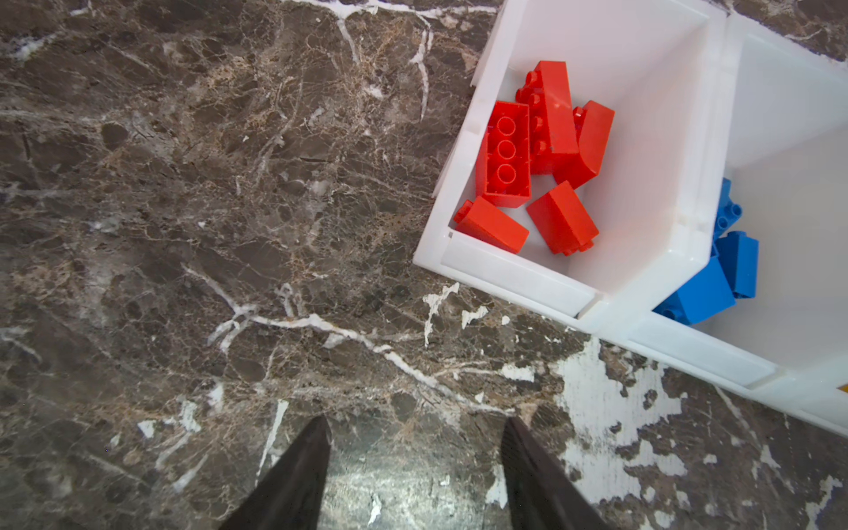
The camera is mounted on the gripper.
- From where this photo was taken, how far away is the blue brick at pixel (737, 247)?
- 20.0 centimetres
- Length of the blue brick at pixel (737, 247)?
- 4.3 centimetres
